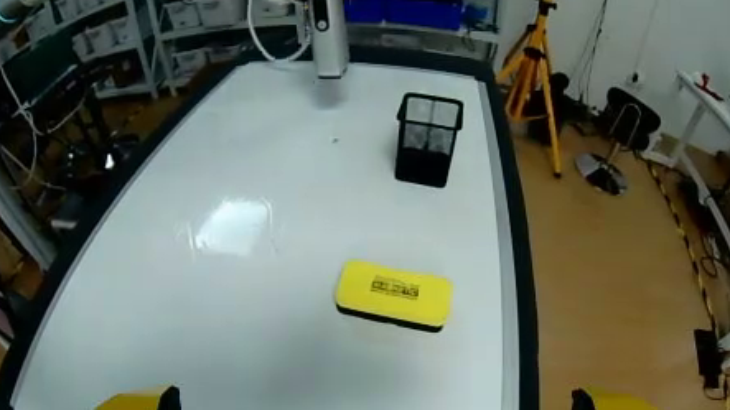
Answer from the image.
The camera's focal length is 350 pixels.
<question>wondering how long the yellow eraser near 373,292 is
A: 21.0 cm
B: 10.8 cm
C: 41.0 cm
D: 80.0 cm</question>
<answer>B</answer>
